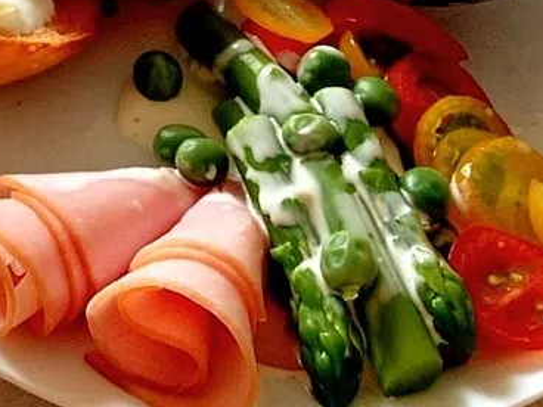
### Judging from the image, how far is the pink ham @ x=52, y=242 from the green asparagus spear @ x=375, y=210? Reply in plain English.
The distance separating the pink ham @ x=52, y=242 and the green asparagus spear @ x=375, y=210 is roughly 7.6 centimetres.

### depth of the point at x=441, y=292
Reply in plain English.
The distance from the camera to the point at x=441, y=292 comes out to 42.7 centimetres.

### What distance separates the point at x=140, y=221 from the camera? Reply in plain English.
From the viewpoint of this photo, the point at x=140, y=221 is 44.8 centimetres away.

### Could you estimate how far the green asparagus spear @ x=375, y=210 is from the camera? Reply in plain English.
The range from the camera to the green asparagus spear @ x=375, y=210 is 44.4 centimetres.

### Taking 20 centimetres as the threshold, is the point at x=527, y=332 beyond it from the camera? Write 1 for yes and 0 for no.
1

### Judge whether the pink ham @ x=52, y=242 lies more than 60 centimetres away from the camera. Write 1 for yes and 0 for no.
0

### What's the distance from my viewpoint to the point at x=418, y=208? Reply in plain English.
The point at x=418, y=208 is at a depth of 45.0 centimetres.

